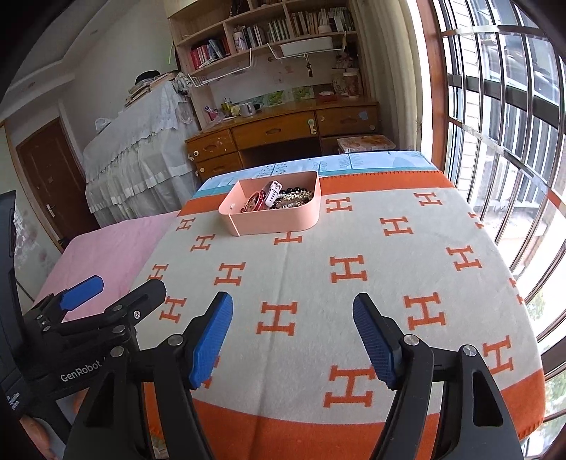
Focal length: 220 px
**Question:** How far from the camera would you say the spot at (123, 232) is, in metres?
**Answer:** 0.847 metres

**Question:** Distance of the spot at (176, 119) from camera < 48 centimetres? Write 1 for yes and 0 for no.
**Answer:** 0

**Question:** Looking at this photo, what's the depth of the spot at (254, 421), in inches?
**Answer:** 6.3 inches

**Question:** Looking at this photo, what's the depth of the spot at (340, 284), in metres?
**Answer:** 0.264 metres

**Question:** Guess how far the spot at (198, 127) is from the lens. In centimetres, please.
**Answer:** 135.5 centimetres

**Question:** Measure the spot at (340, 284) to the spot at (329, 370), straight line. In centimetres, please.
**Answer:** 10.9 centimetres

